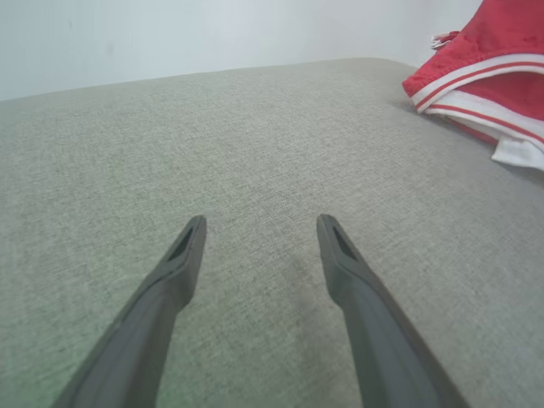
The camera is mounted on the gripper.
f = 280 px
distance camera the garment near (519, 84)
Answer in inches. 9.9 inches
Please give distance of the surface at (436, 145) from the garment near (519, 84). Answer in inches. 3.8 inches
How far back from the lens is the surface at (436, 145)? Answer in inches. 9.8 inches
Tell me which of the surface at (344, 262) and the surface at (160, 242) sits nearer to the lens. the surface at (344, 262)
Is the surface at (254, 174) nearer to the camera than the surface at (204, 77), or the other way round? the surface at (254, 174)
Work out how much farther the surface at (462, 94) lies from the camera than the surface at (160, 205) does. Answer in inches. 5.4 inches
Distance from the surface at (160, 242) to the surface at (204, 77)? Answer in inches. 8.8 inches
